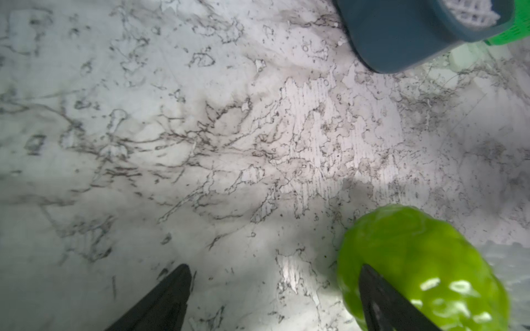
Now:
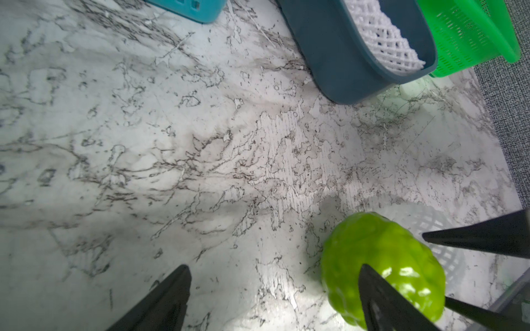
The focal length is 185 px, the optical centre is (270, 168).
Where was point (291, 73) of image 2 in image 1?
[323, 31]
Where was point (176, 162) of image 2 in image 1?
[187, 134]
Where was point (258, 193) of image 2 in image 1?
[280, 174]
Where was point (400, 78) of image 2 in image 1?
[471, 33]
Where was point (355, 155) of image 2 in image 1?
[393, 136]
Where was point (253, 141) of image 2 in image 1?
[276, 113]
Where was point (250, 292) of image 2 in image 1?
[268, 285]
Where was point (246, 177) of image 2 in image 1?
[267, 155]
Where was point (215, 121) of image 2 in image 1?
[232, 86]
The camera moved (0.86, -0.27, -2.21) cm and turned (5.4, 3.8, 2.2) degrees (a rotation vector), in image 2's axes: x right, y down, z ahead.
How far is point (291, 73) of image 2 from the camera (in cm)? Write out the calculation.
Same point in image 1: (323, 31)
Lens distortion: small, but non-square pixels can throw off triangulation
Depth ≈ 19.2 cm
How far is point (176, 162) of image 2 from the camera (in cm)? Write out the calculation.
Same point in image 1: (187, 134)
Lens distortion: small
With the camera's turn undone = (187, 134) rotated by (-5.4, -3.8, -2.2) degrees = (172, 154)
Shift in y = 154 - 162 = -8 px, too small to triangulate
Depth ≈ 12.5 cm
